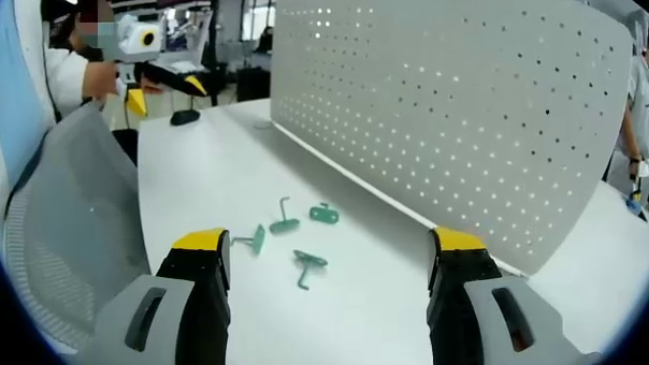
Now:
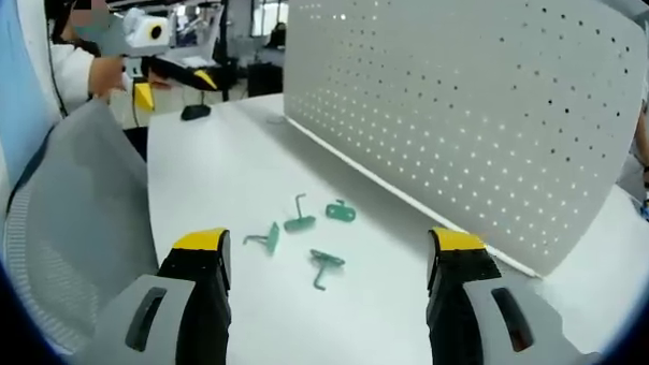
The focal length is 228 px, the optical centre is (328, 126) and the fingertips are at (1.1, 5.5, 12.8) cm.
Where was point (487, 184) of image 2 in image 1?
[468, 185]
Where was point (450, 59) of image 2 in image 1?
[435, 64]
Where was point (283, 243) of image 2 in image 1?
[268, 245]
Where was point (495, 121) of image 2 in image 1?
[475, 124]
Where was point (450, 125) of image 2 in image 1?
[431, 128]
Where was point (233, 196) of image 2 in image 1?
[221, 200]
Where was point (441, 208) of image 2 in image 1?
[423, 210]
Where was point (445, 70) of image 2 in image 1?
[427, 74]
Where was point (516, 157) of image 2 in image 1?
[496, 158]
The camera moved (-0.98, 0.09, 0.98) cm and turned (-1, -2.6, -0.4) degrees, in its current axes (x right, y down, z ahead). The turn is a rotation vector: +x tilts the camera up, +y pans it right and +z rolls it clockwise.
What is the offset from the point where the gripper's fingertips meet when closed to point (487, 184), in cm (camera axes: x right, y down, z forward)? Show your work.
In image 1: (468, 185)
Lens distortion: too large to triangulate
Depth ≈ 24.4 cm
Right of the camera ≈ 21.2 cm
Down from the camera ≈ 7.8 cm
Offset = (right, down, depth) - fingertips = (21.2, 7.8, 24.4) - (1.1, 5.5, 12.8) = (20.1, 2.3, 11.6) cm
Between the fingers? no
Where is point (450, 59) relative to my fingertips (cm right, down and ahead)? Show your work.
In image 1: (435, 64)
Lens distortion: too large to triangulate
Depth ≈ 25.9 cm
Right of the camera ≈ 16.0 cm
Down from the camera ≈ -8.7 cm
Offset = (right, down, depth) - fingertips = (16.0, -8.7, 25.9) - (1.1, 5.5, 12.8) = (14.9, -14.2, 13.1) cm
Between the fingers? no
